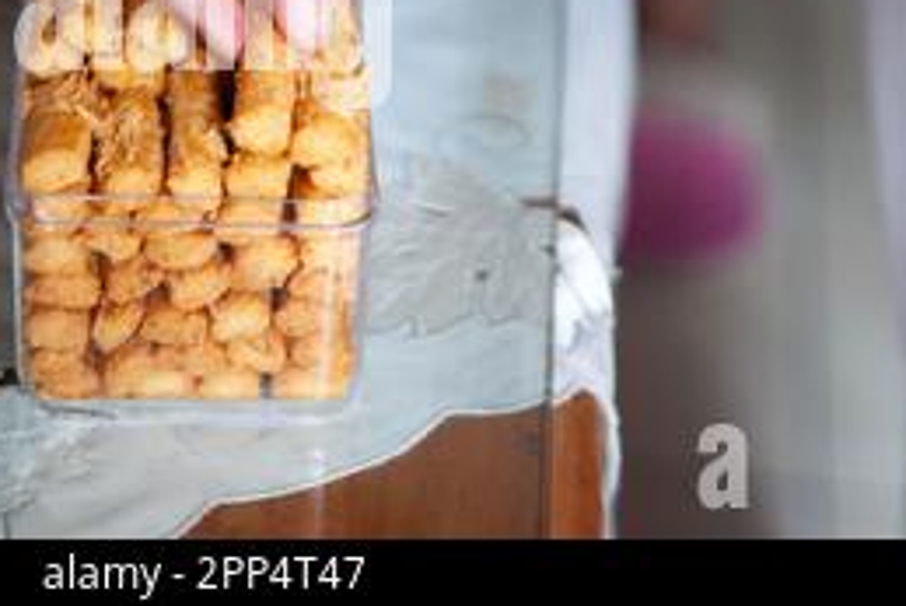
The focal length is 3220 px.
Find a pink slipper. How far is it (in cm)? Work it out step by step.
Position in the image: (694, 166)
Endpoints: (687, 264), (697, 57)
Apparent size = sqrt((697 - 687)**2 + (264 - 57)**2) = 207 px
Real size ~ 10.1 cm
Distance = focal length * real size / apparent size = 3220 * 10.1 / 207 = 157.1 cm
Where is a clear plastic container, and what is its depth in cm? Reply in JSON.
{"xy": [183, 197], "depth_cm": 76.0}
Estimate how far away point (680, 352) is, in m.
1.47
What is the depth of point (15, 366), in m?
0.81
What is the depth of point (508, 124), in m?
0.91
